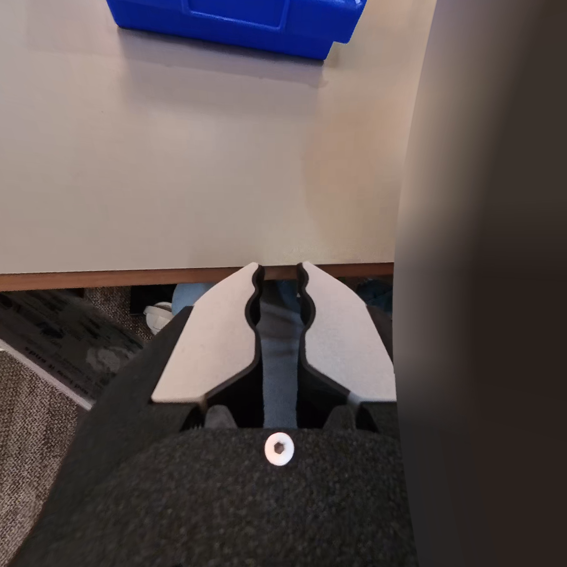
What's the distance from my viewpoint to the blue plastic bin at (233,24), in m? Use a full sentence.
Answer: The range from the camera to the blue plastic bin at (233,24) is 0.193 m.
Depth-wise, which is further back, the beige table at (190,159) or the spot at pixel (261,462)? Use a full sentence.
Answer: When the beige table at (190,159) and the spot at pixel (261,462) are compared by camera distance, the farther is the beige table at (190,159).
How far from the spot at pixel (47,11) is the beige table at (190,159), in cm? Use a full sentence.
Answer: Measured point to point, the beige table at (190,159) and the spot at pixel (47,11) are 16.6 cm apart.
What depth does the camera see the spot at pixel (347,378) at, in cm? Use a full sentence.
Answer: The spot at pixel (347,378) appears at a camera distance of 6.7 cm.
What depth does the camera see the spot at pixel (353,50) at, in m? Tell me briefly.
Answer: The depth of the spot at pixel (353,50) is 0.261 m.
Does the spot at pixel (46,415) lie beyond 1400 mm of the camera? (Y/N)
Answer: N
